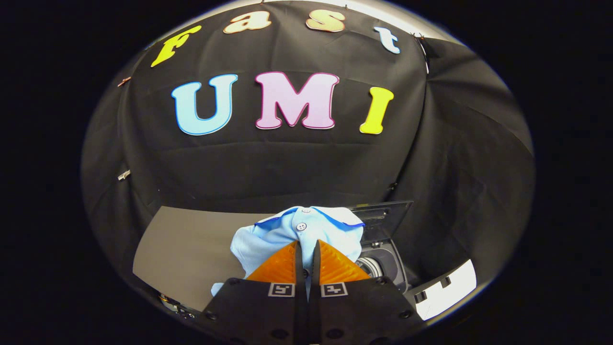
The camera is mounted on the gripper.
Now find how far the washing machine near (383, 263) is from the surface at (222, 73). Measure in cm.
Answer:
about 111.2 cm
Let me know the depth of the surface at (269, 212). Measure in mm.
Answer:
about 996 mm
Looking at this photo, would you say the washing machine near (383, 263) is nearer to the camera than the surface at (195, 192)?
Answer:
yes
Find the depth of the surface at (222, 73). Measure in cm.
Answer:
about 43.3 cm
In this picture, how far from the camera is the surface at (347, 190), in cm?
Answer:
about 101.6 cm
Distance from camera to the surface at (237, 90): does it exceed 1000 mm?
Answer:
no
